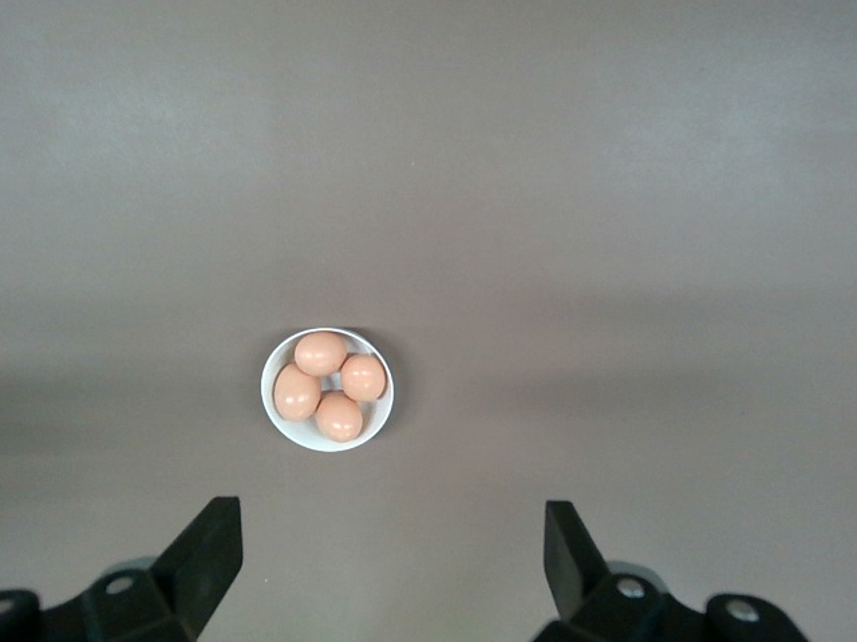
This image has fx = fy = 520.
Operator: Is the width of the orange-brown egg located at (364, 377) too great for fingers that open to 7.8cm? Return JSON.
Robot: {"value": false}
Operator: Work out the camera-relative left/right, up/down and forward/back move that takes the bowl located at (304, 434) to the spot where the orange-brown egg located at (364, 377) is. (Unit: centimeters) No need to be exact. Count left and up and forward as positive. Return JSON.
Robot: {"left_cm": -6, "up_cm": 6, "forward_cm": -2}
